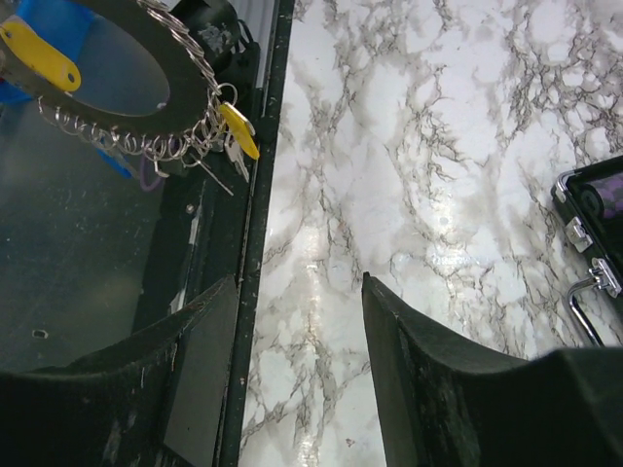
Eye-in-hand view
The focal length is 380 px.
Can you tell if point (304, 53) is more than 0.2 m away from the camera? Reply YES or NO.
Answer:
YES
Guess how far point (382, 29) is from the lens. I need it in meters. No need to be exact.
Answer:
0.54 m
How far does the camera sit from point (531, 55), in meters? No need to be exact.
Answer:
0.47 m
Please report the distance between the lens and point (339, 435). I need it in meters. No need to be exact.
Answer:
0.35 m
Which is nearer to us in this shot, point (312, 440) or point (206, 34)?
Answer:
point (312, 440)
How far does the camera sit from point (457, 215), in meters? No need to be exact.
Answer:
0.41 m
